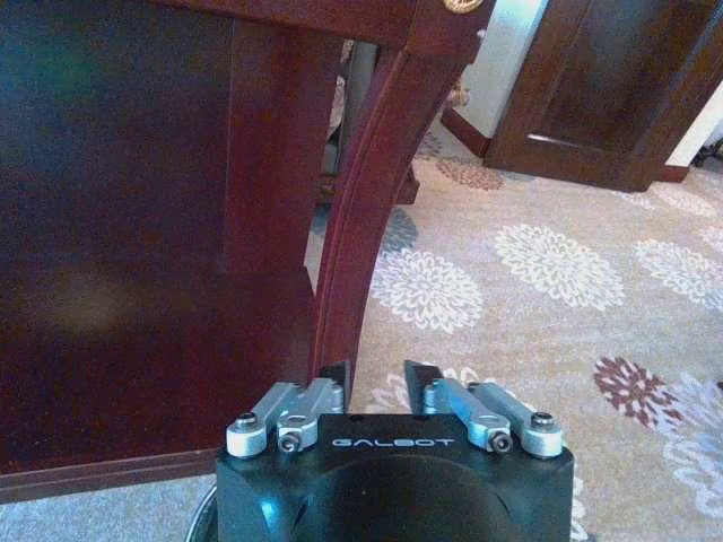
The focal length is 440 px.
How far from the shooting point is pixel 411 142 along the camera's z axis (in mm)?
458

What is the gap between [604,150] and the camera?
5.851 feet

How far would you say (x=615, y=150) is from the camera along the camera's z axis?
5.875 feet

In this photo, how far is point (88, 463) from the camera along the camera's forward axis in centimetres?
54.7

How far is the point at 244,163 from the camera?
2.421ft

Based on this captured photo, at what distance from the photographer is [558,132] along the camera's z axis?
1.749 metres
